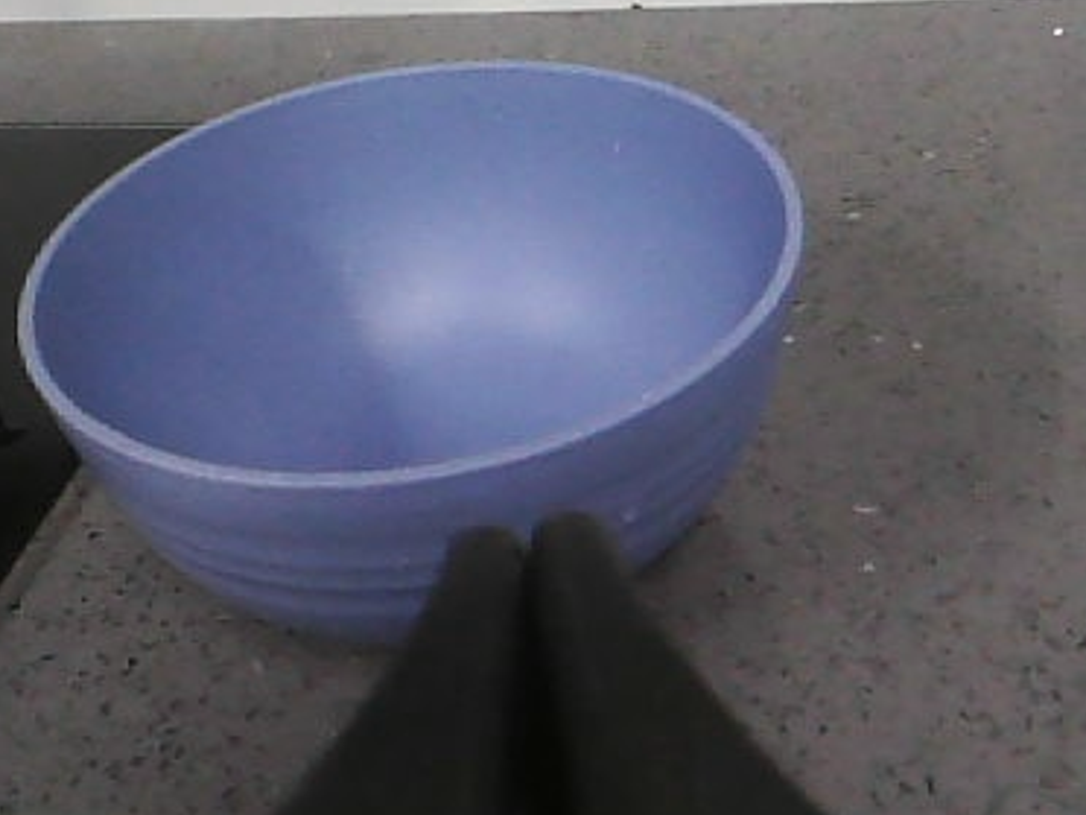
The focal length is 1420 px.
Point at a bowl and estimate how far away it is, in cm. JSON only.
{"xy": [427, 328], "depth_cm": 34.6}
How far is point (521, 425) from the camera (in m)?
0.323
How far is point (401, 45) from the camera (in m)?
0.532
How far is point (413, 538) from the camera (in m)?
0.213
